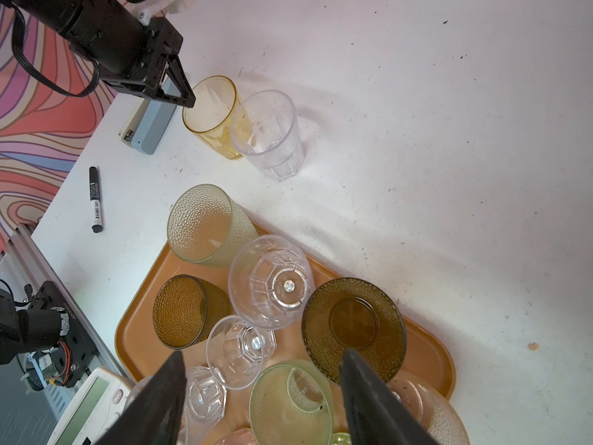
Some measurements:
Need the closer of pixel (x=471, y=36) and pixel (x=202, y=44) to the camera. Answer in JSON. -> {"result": "pixel (x=471, y=36)"}
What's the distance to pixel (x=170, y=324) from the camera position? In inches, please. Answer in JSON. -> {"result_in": 10.3}
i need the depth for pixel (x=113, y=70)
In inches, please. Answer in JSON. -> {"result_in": 9.1}
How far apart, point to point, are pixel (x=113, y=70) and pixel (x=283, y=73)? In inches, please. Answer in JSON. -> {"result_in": 10.3}
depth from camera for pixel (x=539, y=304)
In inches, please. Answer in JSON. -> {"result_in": 10.5}
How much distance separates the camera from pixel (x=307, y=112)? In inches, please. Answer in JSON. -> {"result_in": 15.1}
